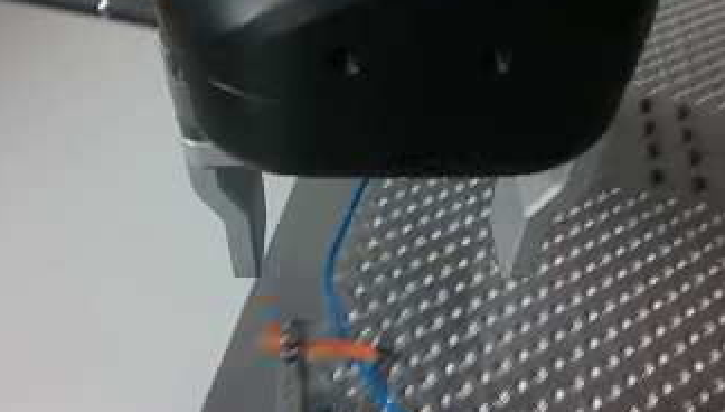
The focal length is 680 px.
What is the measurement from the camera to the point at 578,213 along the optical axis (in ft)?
1.572

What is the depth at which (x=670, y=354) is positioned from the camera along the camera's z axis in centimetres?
40.1

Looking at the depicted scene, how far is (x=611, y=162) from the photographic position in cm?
52.3

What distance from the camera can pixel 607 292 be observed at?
1.413ft

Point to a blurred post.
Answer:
(296,408)

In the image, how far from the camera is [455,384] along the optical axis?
0.371 metres

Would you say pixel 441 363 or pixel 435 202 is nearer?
pixel 441 363

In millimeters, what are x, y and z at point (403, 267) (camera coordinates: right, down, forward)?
(26, 39, 428)

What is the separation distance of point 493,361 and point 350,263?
0.105 metres

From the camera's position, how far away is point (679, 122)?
0.569 m

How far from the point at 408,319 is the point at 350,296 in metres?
0.037

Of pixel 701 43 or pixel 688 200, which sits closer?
pixel 688 200

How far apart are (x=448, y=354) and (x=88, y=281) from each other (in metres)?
0.227

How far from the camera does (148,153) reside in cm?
52.1

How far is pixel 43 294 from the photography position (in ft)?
1.347

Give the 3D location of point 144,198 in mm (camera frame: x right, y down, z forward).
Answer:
(-157, -6, 483)

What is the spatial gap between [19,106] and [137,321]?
25.4 cm

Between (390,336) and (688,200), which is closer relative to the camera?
(390,336)
